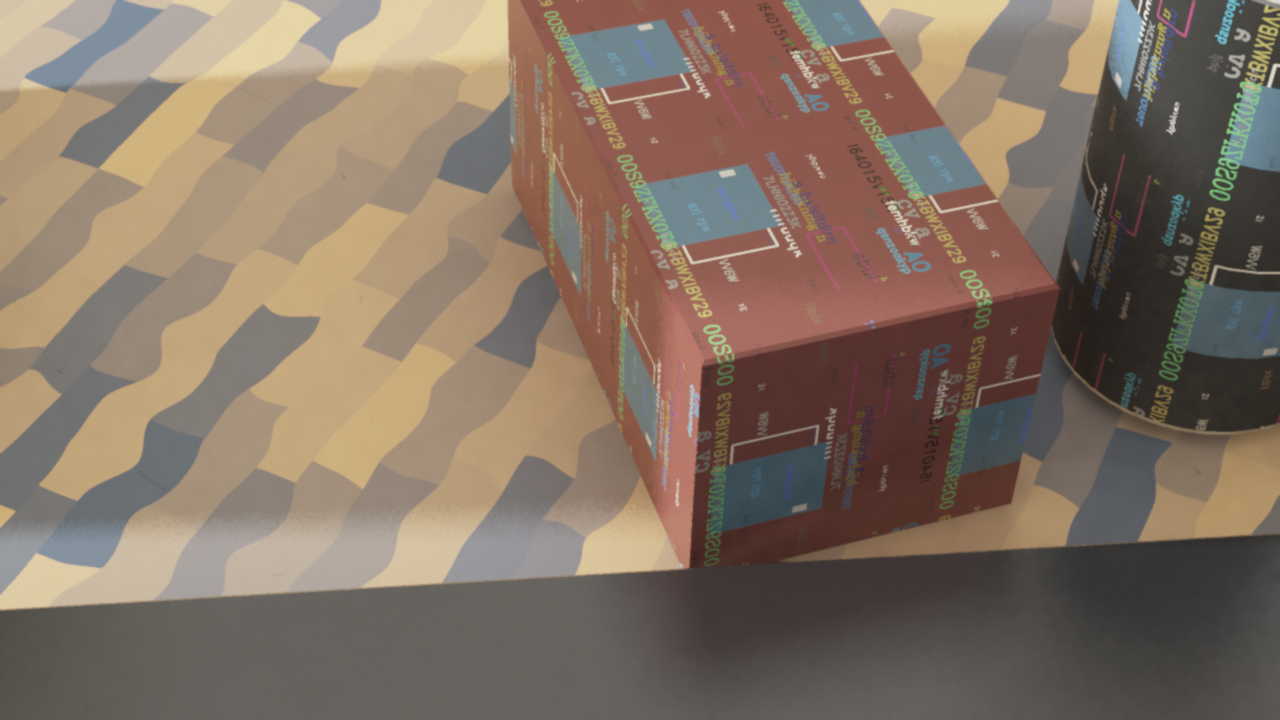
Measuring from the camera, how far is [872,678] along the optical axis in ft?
1.329

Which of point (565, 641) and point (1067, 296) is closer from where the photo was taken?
point (565, 641)

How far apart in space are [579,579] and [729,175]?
0.089 m

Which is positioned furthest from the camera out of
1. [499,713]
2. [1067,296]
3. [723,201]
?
[1067,296]

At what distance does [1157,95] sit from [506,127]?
0.189m

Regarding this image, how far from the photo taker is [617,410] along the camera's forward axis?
0.465 metres

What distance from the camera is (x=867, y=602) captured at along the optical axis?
0.419 m

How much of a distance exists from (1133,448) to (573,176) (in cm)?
14.0

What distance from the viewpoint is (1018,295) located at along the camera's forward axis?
0.406 meters

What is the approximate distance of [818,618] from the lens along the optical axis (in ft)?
1.363

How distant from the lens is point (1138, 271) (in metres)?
0.444

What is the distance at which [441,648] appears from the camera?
0.408m

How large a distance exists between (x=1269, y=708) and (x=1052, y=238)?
15.3 centimetres

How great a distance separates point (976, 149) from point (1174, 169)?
123mm

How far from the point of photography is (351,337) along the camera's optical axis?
487 millimetres

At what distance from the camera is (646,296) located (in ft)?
1.376

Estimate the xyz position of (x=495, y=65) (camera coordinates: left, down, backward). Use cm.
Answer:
(3.9, -8.0, -56.4)

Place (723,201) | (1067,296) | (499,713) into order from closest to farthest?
(499,713), (723,201), (1067,296)

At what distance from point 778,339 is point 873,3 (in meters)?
0.220

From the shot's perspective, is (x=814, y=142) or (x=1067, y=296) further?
(x=1067, y=296)

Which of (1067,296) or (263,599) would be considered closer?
(263,599)

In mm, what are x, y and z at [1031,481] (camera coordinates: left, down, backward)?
(-87, 27, -459)

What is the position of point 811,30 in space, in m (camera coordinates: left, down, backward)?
(-0.039, -0.074, -0.467)
